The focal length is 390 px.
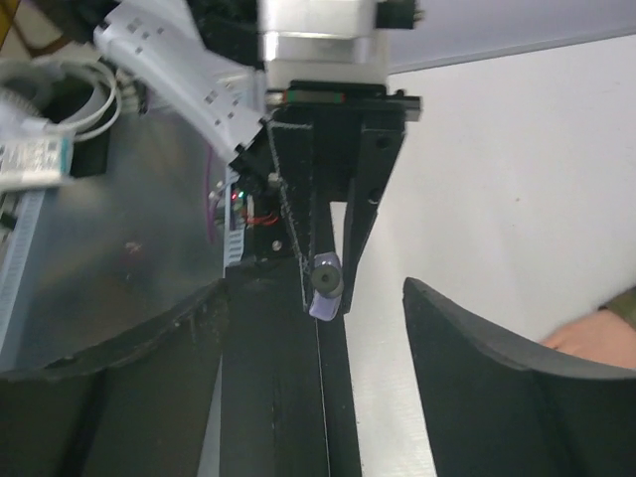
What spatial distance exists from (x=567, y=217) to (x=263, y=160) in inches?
16.70

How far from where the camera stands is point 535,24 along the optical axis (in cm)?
71.8

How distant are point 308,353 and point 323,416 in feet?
0.25

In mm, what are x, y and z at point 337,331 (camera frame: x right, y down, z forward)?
(24, 115, 510)

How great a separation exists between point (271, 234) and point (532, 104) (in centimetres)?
47.4

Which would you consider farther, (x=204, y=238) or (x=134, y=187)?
(x=134, y=187)

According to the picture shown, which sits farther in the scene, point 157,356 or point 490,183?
point 490,183

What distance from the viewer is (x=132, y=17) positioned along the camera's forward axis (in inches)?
16.08

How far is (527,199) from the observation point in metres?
0.56

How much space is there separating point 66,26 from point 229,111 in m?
0.18

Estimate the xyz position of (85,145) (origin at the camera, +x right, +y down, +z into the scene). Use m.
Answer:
(-0.416, -0.175, 0.685)

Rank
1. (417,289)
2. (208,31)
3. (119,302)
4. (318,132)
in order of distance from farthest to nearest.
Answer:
1. (119,302)
2. (208,31)
3. (318,132)
4. (417,289)

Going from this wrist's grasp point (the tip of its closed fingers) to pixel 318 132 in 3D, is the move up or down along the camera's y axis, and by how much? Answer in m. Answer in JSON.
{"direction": "up", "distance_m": 0.076}

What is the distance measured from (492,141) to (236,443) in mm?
566

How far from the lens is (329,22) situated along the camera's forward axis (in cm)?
13.4

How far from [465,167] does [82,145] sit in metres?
0.66

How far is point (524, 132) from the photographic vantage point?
60.9 centimetres

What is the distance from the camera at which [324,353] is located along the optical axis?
50.0 cm

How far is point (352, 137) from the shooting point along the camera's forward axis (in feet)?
0.68

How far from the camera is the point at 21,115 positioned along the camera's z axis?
0.63 metres

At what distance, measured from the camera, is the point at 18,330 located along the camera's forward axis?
56.4 centimetres

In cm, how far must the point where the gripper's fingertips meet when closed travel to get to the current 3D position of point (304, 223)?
7.8

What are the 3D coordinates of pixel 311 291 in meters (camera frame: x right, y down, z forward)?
(-0.005, 0.029, 0.231)

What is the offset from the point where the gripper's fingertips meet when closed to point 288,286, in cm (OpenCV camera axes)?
(-4.1, 4.2, 39.0)

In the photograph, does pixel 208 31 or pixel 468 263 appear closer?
pixel 208 31

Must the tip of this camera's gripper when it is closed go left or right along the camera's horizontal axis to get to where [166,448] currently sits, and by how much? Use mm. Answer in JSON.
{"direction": "left", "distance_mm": 34}

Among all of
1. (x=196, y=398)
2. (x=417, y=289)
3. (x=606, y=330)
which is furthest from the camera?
(x=606, y=330)
